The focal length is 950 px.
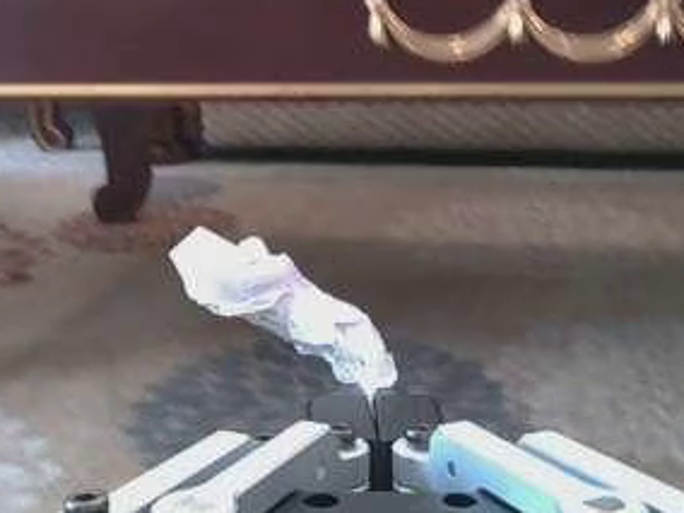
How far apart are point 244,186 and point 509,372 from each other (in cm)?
94.0

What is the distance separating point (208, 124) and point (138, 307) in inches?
34.93

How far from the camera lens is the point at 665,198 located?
1.665 meters

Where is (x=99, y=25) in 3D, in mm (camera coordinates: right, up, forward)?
(-203, 194, 774)

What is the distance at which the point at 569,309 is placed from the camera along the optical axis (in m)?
1.144

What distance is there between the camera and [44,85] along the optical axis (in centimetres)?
80.0

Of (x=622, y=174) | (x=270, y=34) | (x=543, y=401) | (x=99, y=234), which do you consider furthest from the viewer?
(x=622, y=174)

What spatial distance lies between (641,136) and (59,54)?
1.333 m

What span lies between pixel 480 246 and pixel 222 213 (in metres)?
0.470

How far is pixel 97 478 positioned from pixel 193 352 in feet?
0.864

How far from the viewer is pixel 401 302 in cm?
118.2

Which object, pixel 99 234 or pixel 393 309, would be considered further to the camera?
pixel 99 234

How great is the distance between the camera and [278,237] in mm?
1473

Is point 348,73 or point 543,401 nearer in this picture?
point 348,73

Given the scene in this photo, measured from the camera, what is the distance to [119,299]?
1210mm

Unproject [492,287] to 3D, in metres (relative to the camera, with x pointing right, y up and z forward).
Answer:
(0.193, -0.039, 1.228)

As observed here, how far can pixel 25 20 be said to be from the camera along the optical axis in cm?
78.2

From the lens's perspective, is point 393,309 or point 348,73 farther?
point 393,309

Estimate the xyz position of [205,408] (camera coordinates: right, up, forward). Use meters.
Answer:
(-0.131, -0.145, 0.916)

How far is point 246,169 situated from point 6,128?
927mm

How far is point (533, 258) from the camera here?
1338 mm

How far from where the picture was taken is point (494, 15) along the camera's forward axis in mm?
721

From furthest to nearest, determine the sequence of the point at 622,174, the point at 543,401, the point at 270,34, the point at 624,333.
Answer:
the point at 622,174 > the point at 624,333 > the point at 543,401 > the point at 270,34
